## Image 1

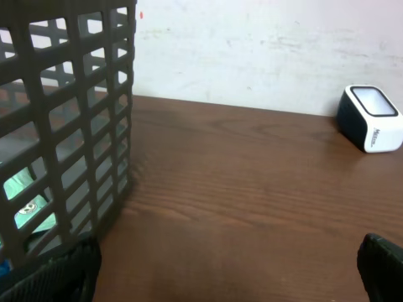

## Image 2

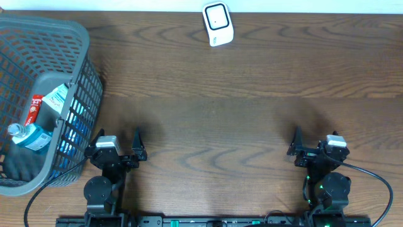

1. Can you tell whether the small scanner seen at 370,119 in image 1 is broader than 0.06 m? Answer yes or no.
Yes.
